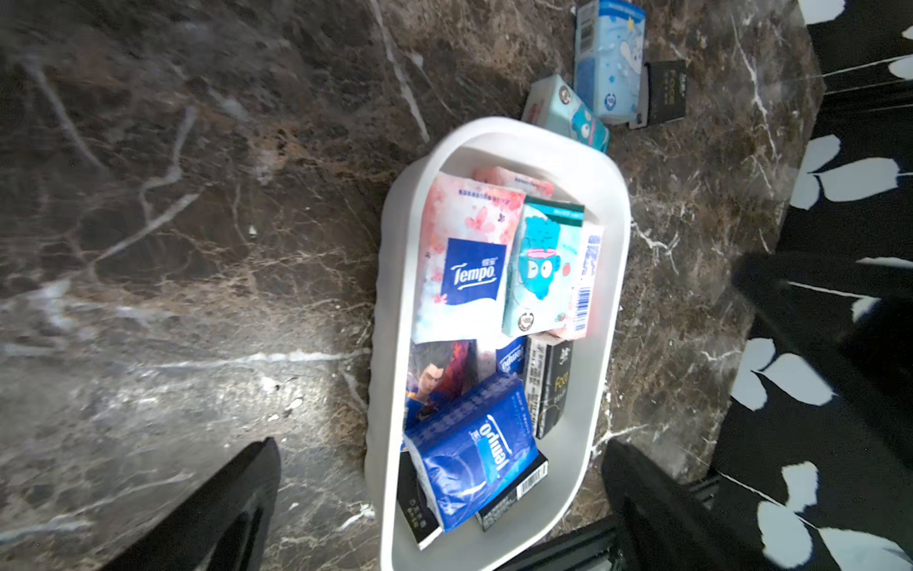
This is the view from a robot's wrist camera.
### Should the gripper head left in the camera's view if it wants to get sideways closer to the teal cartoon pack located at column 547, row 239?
no

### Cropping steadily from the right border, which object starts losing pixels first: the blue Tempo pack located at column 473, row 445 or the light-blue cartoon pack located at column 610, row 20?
the light-blue cartoon pack

